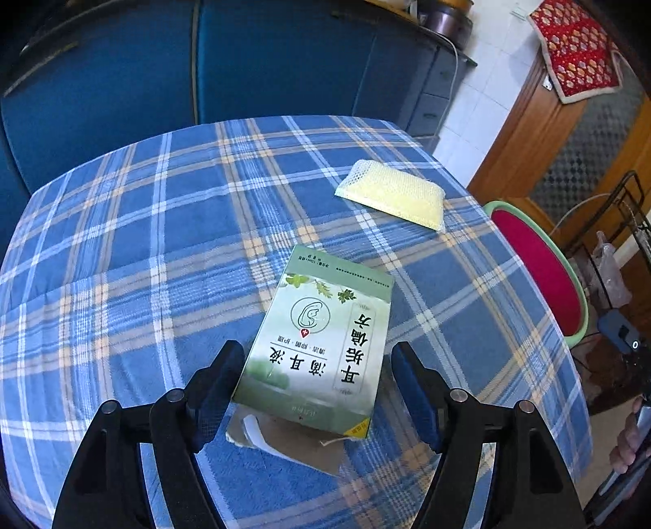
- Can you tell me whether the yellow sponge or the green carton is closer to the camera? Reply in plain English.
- The green carton, it seems.
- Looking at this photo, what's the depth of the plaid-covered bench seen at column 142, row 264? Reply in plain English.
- The depth is 138 mm.
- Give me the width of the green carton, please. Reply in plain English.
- I'd put it at 56 mm.
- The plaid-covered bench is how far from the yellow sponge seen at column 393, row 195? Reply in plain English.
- Estimated: 189 mm.
